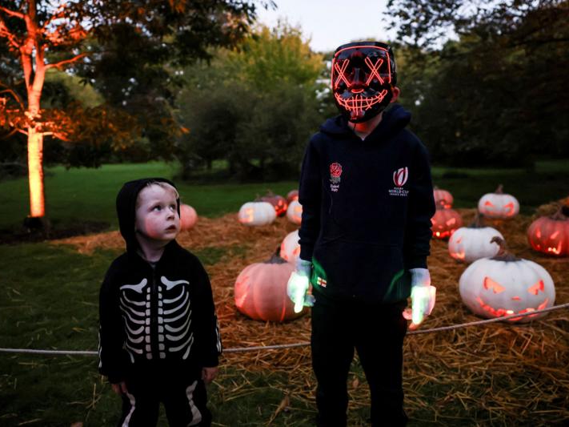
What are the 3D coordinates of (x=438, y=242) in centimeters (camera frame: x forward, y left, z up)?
(840, -291, -54)

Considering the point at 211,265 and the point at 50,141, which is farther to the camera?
the point at 50,141

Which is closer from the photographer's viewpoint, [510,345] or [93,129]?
[510,345]

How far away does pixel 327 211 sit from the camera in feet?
7.93

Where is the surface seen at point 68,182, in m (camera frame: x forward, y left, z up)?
(24.90, 11.97, 1.73)

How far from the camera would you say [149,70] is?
35.9 feet

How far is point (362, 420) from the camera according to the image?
124 inches

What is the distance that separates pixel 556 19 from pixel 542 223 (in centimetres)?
515

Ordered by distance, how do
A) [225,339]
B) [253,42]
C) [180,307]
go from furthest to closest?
[253,42] → [225,339] → [180,307]

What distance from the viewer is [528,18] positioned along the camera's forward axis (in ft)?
32.8

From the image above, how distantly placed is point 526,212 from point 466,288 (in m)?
8.41

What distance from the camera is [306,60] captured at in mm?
29005

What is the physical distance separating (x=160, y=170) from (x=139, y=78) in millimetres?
27037

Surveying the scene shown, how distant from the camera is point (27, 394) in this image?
3.53 meters

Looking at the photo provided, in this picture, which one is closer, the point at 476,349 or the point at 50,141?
the point at 476,349

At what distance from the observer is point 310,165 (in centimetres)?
247

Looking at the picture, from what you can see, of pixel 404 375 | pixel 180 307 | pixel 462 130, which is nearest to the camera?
pixel 180 307

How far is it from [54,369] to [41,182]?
706 cm

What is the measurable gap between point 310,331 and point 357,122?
2882 mm

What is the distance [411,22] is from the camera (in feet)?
39.7

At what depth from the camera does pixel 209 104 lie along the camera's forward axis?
76.9ft

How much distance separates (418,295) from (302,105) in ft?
70.5

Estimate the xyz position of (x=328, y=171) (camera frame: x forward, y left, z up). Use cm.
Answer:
(239, -24, 22)
